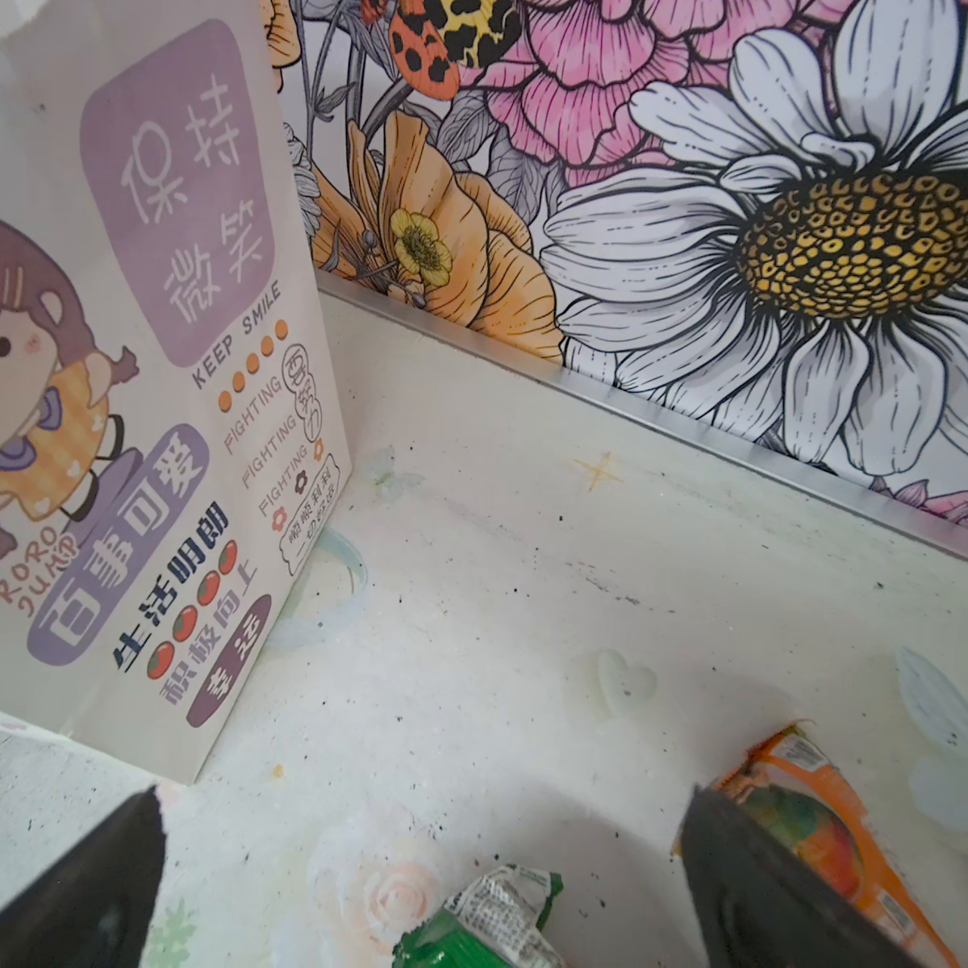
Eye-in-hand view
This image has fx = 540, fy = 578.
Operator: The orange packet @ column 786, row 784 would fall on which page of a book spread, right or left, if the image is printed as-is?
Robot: Right
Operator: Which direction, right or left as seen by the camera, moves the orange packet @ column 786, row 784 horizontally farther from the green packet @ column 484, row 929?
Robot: Right
